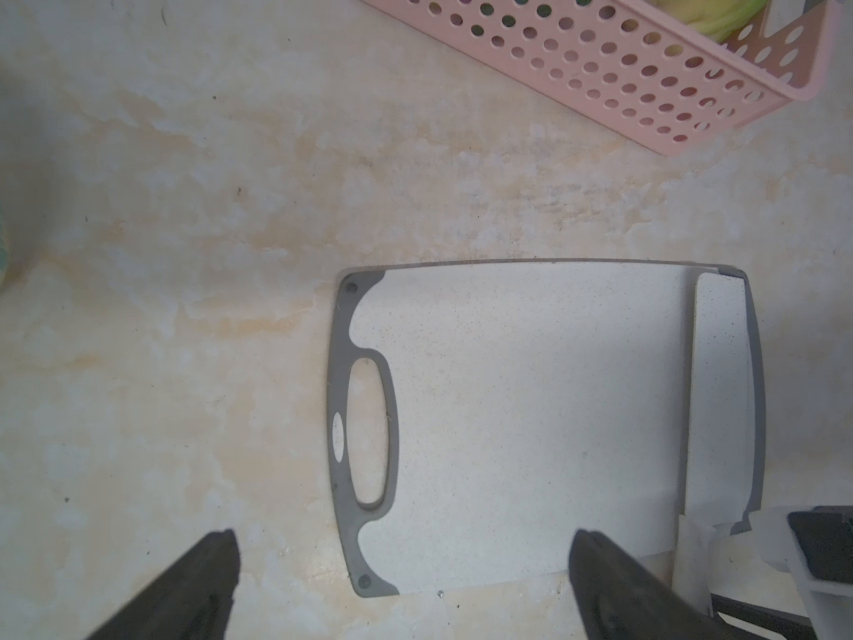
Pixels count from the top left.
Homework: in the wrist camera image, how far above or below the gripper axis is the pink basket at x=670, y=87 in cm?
11.2 centimeters up
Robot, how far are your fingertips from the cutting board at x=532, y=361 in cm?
18.9 centimeters
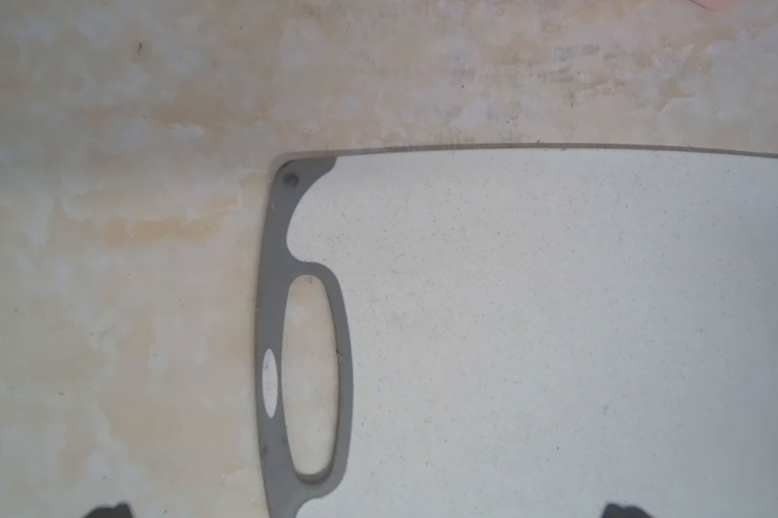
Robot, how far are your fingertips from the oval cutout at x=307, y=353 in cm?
14.1 centimeters
